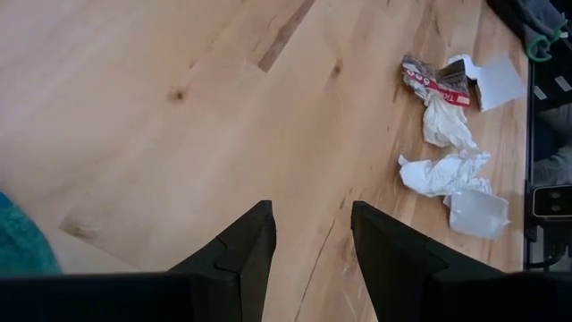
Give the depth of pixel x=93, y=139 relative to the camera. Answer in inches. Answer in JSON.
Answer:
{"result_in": 6.1}
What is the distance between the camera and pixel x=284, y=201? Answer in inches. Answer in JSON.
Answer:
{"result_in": 8.0}
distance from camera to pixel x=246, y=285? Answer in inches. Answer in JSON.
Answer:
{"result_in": 2.5}
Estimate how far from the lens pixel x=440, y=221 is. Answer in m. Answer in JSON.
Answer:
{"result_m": 0.281}
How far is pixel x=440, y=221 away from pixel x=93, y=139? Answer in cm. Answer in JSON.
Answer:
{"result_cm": 29.1}
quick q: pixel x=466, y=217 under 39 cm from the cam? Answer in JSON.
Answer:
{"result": true}
